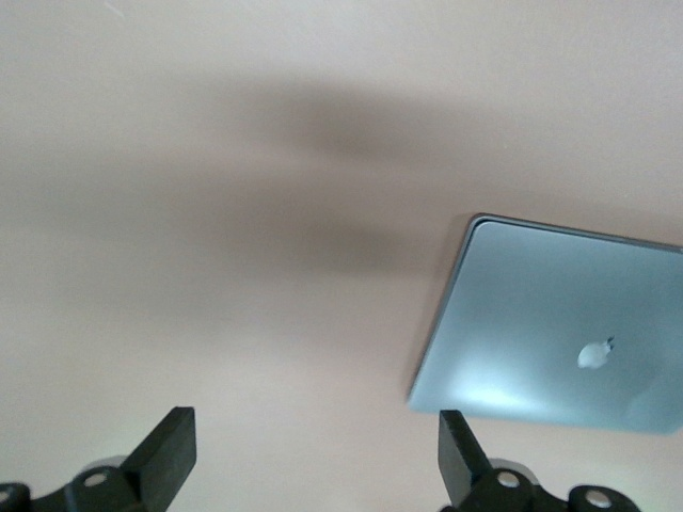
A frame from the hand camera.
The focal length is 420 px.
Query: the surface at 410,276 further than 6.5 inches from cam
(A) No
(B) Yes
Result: (B)
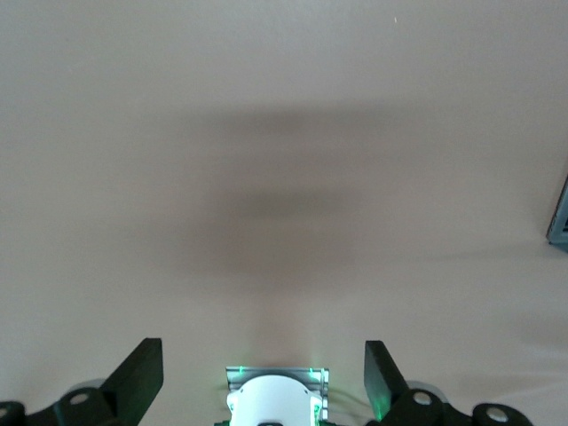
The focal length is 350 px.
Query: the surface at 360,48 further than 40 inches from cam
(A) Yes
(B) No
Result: (B)
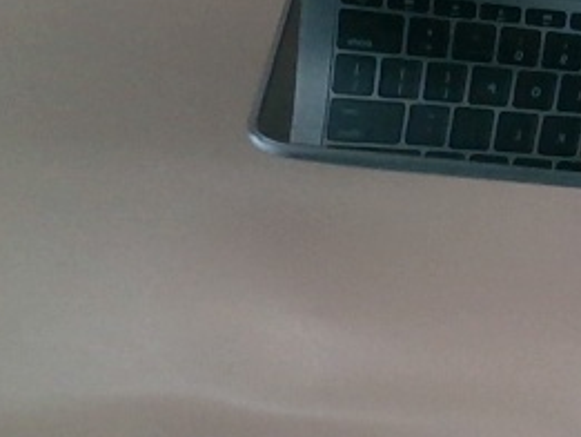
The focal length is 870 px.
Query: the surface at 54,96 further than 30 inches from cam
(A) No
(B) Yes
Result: (A)
